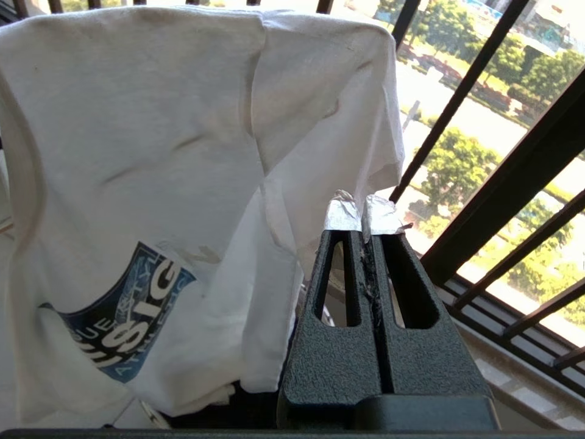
* **estimated depth of the point at <560, 35>:** 481 millimeters
* **the point at <552, 297> camera range:** 755 millimeters
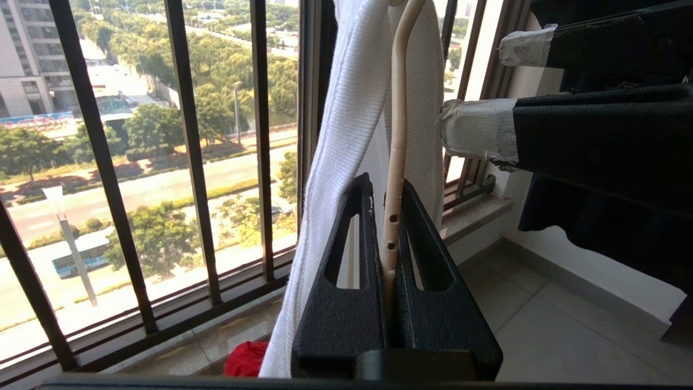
* **estimated depth of the point at <97, 210>:** 527 millimeters
* **the point at <54, 125> camera range:** 446 millimeters
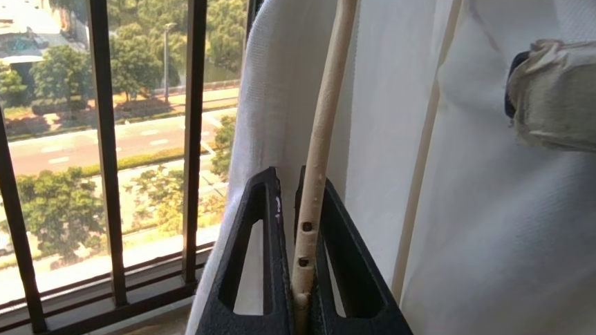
* **estimated depth of the point at <195, 117>:** 633 millimeters
* **the point at <32, 155> camera range:** 523 millimeters
